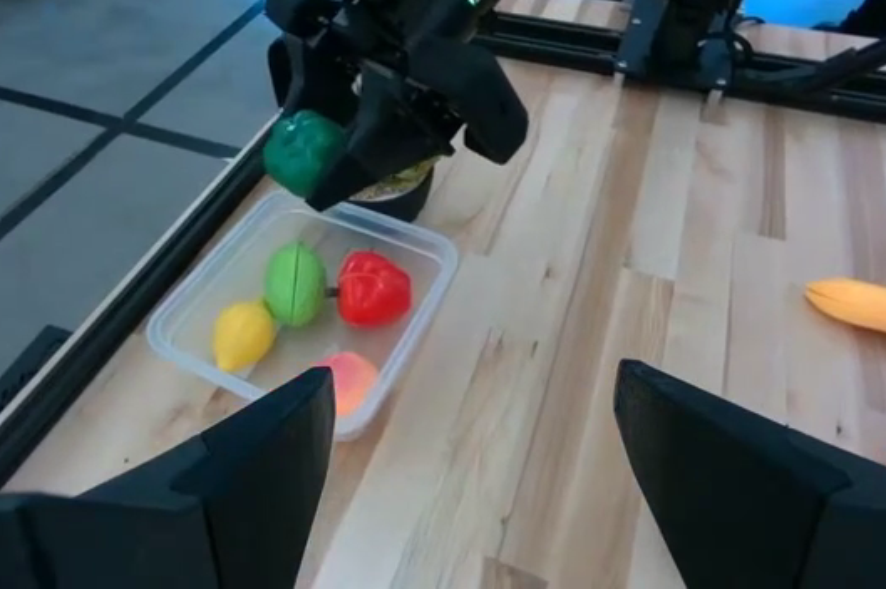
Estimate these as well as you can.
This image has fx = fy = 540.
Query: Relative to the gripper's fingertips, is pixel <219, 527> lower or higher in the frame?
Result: lower
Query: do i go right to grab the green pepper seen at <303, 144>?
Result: no
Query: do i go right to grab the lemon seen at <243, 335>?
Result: no
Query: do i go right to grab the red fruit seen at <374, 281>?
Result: no
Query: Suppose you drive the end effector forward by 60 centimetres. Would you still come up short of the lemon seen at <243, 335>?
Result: no
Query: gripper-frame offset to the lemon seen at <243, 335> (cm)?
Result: left: 14.0 centimetres, down: 10.7 centimetres, forward: 26.1 centimetres
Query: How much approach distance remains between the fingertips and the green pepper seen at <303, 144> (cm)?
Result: 19.6 centimetres
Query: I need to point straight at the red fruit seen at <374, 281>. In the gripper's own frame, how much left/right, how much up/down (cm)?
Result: left: 4.6 centimetres, down: 7.2 centimetres
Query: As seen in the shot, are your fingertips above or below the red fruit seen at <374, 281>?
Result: below
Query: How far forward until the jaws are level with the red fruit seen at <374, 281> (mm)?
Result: 280 millimetres
